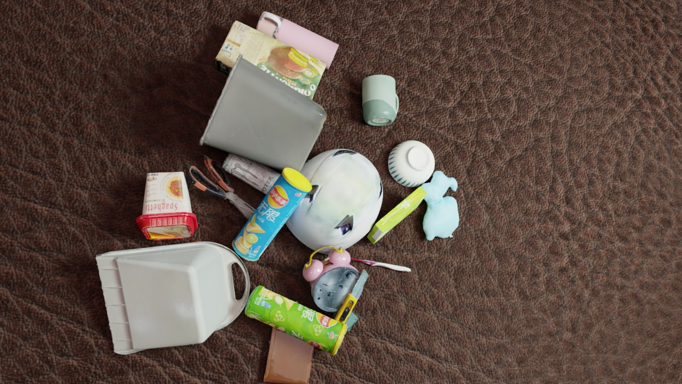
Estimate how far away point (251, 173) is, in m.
1.087
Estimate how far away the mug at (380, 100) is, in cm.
121.6
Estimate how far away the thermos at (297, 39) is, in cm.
118.4
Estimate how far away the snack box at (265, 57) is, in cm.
116.9
